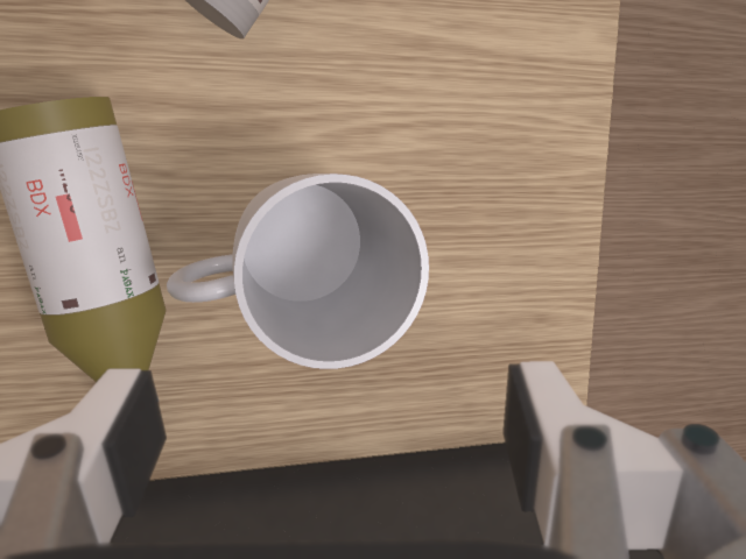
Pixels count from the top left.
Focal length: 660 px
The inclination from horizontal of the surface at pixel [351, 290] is 85 degrees.
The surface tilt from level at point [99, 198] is 33 degrees.
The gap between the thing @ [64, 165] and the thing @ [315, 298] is 11mm.
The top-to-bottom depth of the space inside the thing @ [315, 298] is 107mm.
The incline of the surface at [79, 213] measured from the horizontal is 13 degrees.
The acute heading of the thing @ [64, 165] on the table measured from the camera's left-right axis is 80 degrees.
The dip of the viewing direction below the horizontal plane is 71 degrees.
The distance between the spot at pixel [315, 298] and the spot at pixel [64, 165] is 171mm.
